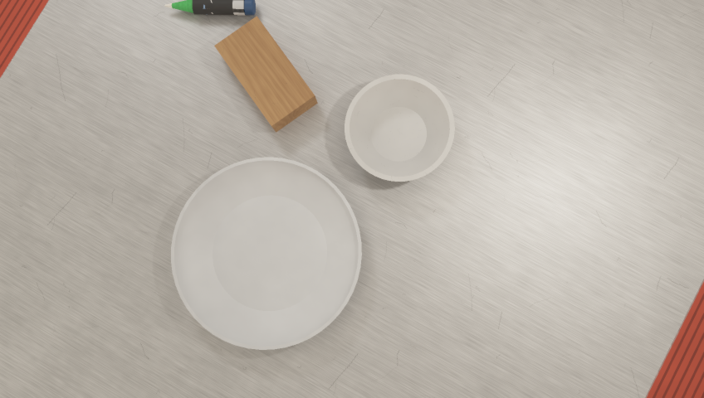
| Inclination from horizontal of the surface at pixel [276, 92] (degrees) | 0 |
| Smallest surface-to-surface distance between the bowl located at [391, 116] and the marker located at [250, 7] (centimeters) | 14.6 |
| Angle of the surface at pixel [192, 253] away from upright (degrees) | 60 |
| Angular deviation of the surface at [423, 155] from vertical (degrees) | 37 |
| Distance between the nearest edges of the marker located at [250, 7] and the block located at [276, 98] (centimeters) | 1.3 |
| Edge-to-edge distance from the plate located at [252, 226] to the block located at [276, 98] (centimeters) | 3.1 |
